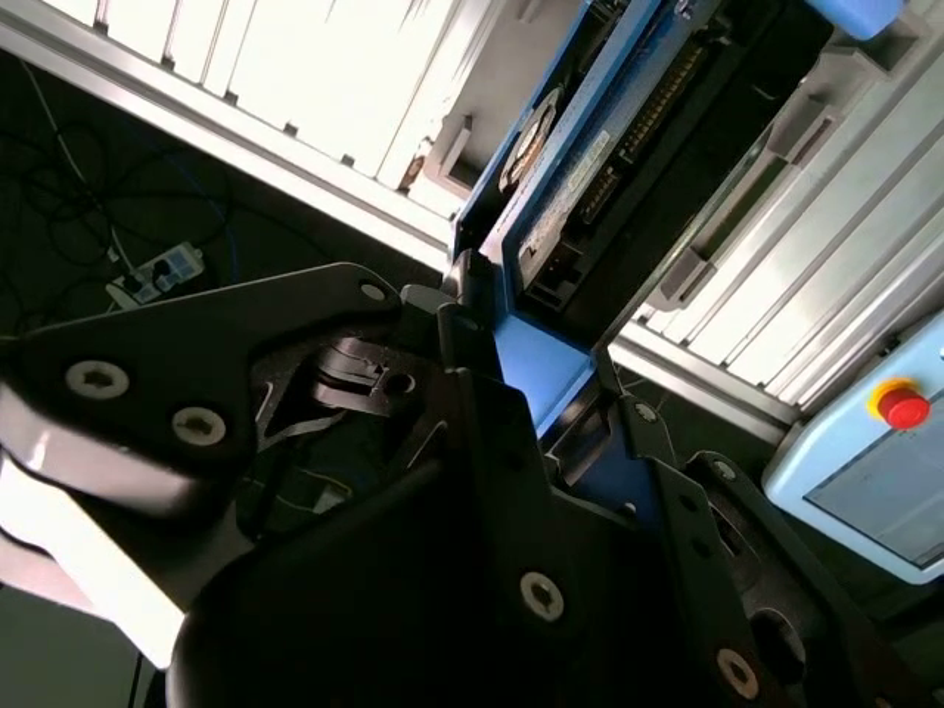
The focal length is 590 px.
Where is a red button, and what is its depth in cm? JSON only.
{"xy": [903, 406], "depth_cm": 40.7}
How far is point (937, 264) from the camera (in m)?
0.411
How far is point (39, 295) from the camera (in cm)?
132.2
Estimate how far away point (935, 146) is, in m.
0.371
